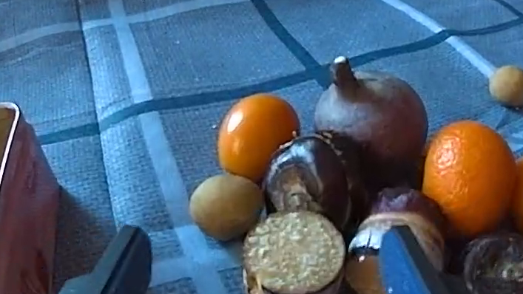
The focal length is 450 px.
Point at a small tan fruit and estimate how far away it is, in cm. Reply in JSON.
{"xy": [226, 204], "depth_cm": 16.8}
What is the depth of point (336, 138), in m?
0.169
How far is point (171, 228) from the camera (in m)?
0.182
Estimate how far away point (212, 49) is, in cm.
29.3
